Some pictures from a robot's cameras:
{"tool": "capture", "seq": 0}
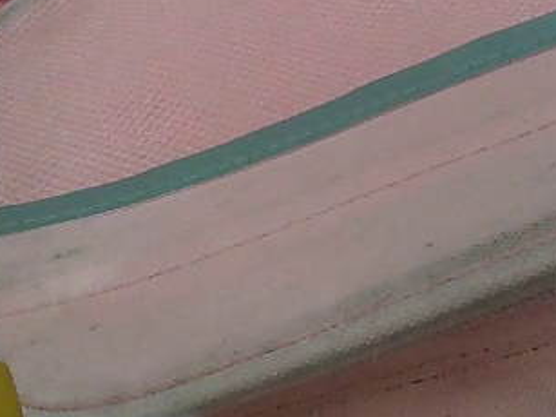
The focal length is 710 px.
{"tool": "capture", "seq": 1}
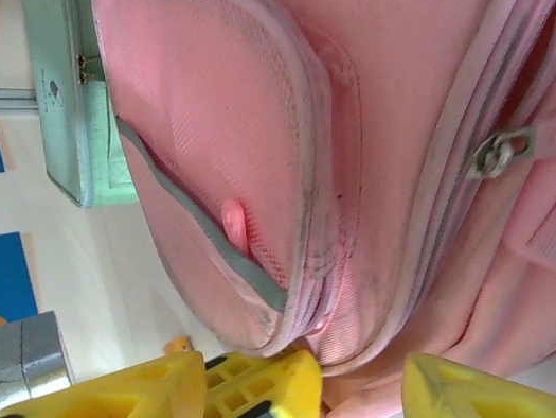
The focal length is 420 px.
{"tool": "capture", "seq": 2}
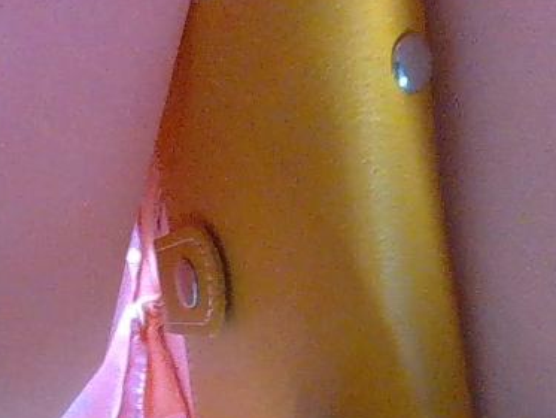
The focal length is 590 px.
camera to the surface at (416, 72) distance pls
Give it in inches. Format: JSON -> {"result_in": 3.1}
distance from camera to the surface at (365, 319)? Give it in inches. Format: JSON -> {"result_in": 3.1}
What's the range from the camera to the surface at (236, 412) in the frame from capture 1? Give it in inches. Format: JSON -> {"result_in": 6.0}
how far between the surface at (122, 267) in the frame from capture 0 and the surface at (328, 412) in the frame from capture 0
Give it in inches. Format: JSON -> {"result_in": 2.0}
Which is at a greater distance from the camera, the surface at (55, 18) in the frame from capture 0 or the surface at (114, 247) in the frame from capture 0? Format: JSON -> {"result": "surface at (55, 18) in the frame from capture 0"}
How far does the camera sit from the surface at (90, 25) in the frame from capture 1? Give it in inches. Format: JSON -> {"result_in": 16.8}
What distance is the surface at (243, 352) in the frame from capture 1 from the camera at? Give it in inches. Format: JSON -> {"result_in": 7.1}
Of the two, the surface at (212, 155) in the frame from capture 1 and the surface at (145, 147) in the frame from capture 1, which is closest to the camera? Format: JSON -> {"result": "surface at (212, 155) in the frame from capture 1"}
